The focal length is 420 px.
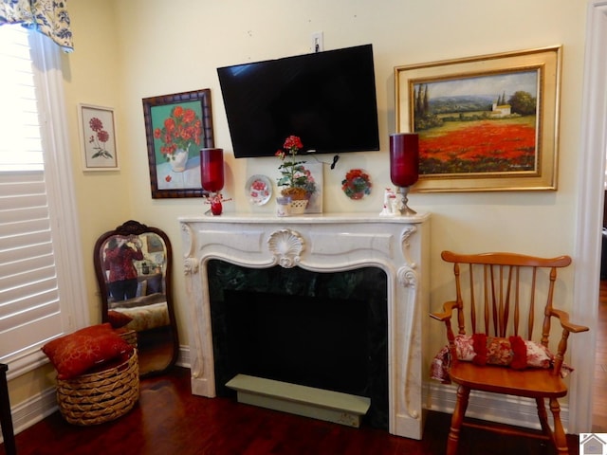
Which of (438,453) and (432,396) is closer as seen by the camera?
(438,453)

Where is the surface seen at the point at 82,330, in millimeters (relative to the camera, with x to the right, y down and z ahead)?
(-1298, 606, 2482)

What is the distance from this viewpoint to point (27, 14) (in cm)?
219

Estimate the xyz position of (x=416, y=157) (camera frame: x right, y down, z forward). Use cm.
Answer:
(55, -34, 206)

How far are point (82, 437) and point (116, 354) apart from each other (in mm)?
438

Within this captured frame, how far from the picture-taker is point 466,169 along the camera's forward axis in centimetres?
215

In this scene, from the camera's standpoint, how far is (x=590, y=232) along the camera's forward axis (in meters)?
1.97

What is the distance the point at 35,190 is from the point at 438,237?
2.26 meters

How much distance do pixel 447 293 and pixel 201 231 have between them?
4.70 feet

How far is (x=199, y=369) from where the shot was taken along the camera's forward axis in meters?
2.60

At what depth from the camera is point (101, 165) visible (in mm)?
2830

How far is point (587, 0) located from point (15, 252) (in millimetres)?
3071

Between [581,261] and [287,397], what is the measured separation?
166 centimetres

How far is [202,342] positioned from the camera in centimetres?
258

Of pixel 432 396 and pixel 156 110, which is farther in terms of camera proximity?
pixel 156 110

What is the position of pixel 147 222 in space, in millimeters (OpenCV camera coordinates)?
(-1122, -38, 3031)

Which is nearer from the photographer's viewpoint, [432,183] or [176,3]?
[432,183]

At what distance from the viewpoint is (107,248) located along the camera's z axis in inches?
112

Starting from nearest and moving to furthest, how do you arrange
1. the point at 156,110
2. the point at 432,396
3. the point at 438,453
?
1. the point at 438,453
2. the point at 432,396
3. the point at 156,110

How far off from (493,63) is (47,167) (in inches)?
97.8

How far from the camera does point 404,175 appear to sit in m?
2.06

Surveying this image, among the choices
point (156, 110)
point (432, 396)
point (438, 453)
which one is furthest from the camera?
point (156, 110)

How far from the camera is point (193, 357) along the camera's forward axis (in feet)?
8.52
